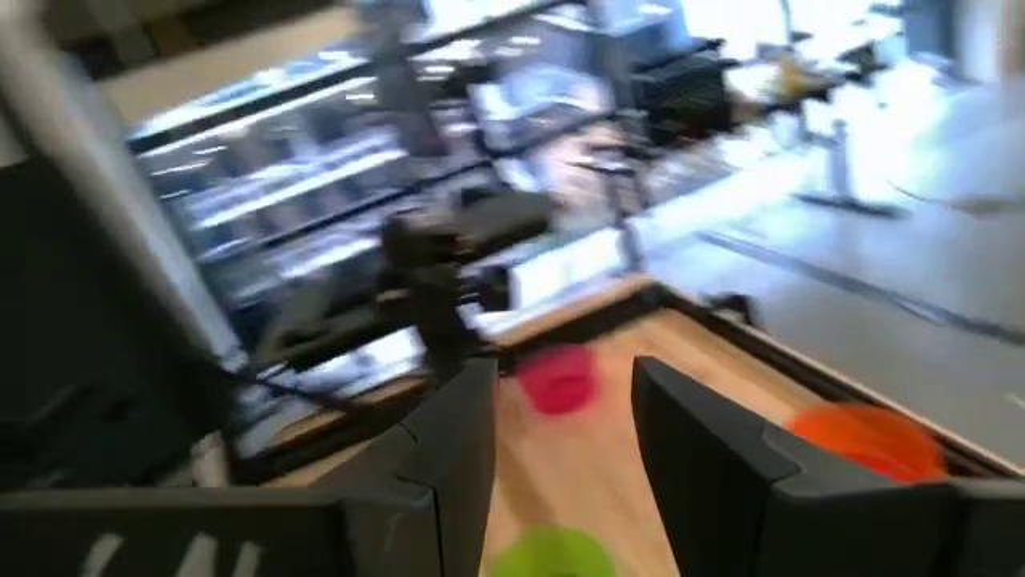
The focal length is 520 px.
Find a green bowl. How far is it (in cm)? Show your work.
Location: (556, 552)
Edges: (503, 552), (604, 552)
Apparent span = 604 - 503 = 101 px
Physical span ≈ 8.8 cm
Depth = focal length · physical span / apparent span = 520 · 8.8 / 101 = 45.3 cm
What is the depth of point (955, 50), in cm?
372.8
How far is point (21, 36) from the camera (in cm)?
290.9
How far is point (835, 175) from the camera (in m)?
3.561
